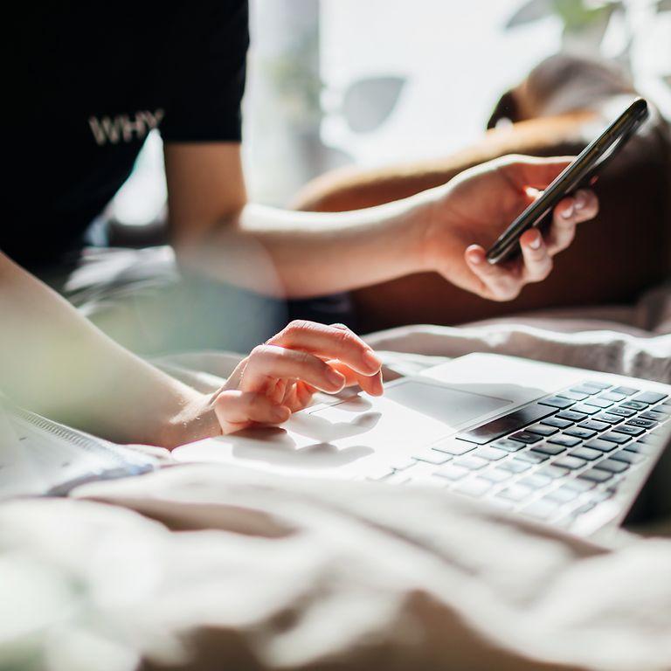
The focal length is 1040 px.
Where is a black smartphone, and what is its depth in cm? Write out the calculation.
Position in the image: (570, 180)
Edge pixels: (488, 260), (646, 105)
Size in pixels = √((646 − 488)² + (260 − 105)²) = 221 px
Physical size ≈ 15.3 cm
Distance from the camera = focal length × physical size / size in pixels = 1040 × 15.3 / 221 = 72.0 cm
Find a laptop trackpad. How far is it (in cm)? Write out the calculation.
Position in the image: (425, 403)
Edge pixels: (310, 413), (511, 401)
Size in pixels = √((511 − 310)² + (413 − 401)²) = 201 px
Physical size ≈ 12.6 cm
Distance from the camera = focal length × physical size / size in pixels = 1040 × 12.6 / 201 = 65.2 cm
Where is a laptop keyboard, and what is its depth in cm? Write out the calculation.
Position in the image: (547, 451)
Edge pixels: (369, 477), (670, 414)
Size in pixels = √((670 − 369)² + (477 − 414)²) = 308 px
Physical size ≈ 16.7 cm
Distance from the camera = focal length × physical size / size in pixels = 1040 × 16.7 / 308 = 56.4 cm
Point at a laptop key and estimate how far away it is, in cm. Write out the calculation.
Position in the image: (506, 424)
Edge pixels: (460, 439), (553, 408)
Size in pixels = √((553 − 460)² + (439 − 408)²) = 98 px
Physical size ≈ 5.7 cm
Distance from the camera = focal length × physical size / size in pixels = 1040 × 5.7 / 98 = 60.5 cm
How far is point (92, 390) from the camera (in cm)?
71.7
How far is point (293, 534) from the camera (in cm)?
47.3
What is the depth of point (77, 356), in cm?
71.7
